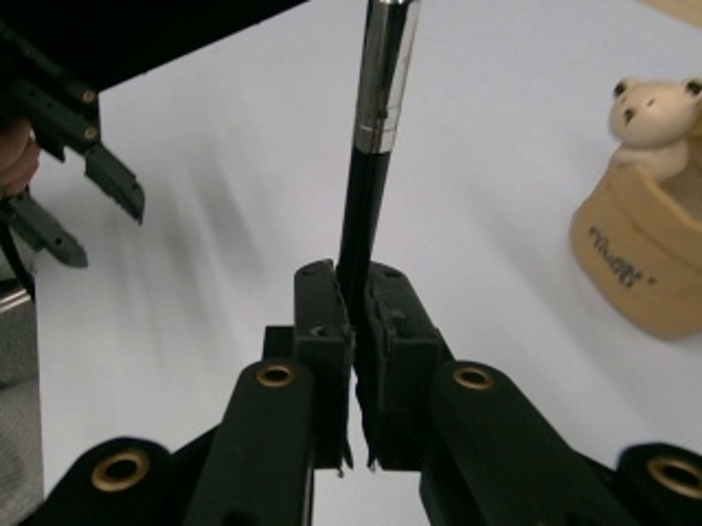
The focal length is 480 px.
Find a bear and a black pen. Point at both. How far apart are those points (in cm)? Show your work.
Bear: pixel (654, 108), depth ≈ 17.2 cm
Black pen: pixel (387, 75), depth ≈ 7.1 cm
Difference in the image plane ≈ 12.0 cm
Depth difference = 17.2 − 7.1 = 10.1 cm
Straight-line distance = √(difference in the image plane² + depth difference²) = √(12.0² + 10.1²) = 15.7 cm
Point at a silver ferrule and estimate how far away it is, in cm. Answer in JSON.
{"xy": [393, 36], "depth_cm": 6.7}
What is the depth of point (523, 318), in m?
0.24
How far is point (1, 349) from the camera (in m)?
1.21
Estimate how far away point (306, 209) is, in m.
0.32
